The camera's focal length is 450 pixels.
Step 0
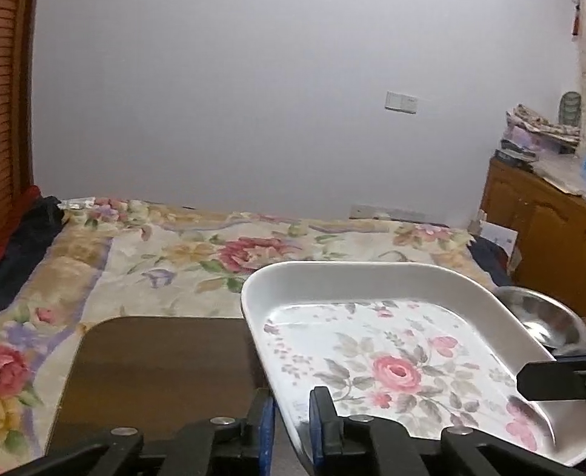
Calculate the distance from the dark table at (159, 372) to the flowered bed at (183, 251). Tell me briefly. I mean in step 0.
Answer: 0.87 m or so.
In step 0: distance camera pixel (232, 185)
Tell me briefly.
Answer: The camera is 2.18 m from pixel (232, 185).
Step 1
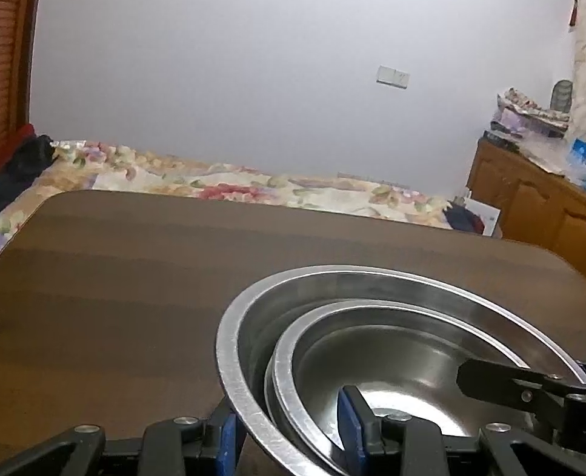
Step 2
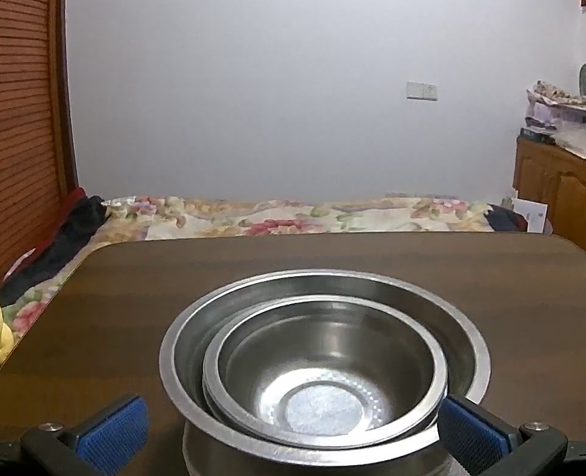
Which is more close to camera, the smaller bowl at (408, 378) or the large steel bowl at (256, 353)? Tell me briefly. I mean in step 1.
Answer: The large steel bowl is in front.
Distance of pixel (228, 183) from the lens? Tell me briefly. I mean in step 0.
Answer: 2.17 m or so.
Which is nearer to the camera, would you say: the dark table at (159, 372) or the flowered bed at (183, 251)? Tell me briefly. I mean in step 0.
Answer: The dark table, I think.
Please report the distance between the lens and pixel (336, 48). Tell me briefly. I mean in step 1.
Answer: 2.09 m from the camera.
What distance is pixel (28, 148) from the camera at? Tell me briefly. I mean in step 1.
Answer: The camera is 1.11 m from pixel (28, 148).
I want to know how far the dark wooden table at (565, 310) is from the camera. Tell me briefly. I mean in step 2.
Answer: The depth is 0.40 m.
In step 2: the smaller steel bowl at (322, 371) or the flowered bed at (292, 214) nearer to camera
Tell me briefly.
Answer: The nearer one is the smaller steel bowl.
